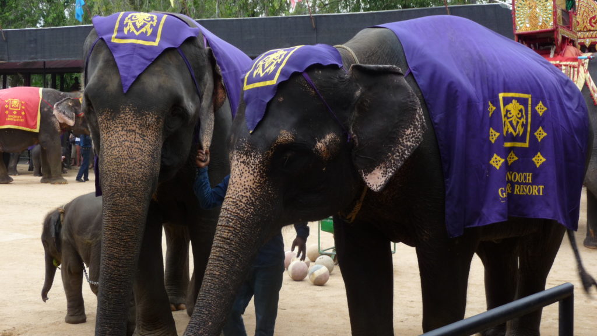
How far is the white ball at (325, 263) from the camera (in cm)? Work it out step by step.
Opposite edges: (316, 258), (333, 268)
Physical span ≈ 19.5 cm
Apparent span = √((333 − 316)² + (268 − 258)²) = 20 px
Focal length ≈ 720 px
Depth = focal length × physical span ÷ apparent span = 720 × 19.5 ÷ 20 = 702.0 cm
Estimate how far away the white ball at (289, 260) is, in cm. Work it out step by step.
Opposite edges: (288, 250), (286, 269)
Physical span ≈ 18.3 cm
Apparent span = √((288 − 286)² + (269 − 250)²) = 19 px
Depth = focal length × physical span ÷ apparent span = 720 × 18.3 ÷ 19 = 693.5 cm
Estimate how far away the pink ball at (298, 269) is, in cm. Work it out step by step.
Opposite edges: (298, 259), (298, 281)
Physical span ≈ 20.1 cm
Apparent span = 281 − 259 = 22 px
Depth = focal length × physical span ÷ apparent span = 720 × 20.1 ÷ 22 = 657.8 cm
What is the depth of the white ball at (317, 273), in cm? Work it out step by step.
Opposite edges: (318, 264), (318, 286)
Physical span ≈ 19.5 cm
Apparent span = 286 − 264 = 22 px
Depth = focal length × physical span ÷ apparent span = 720 × 19.5 ÷ 22 = 638.2 cm
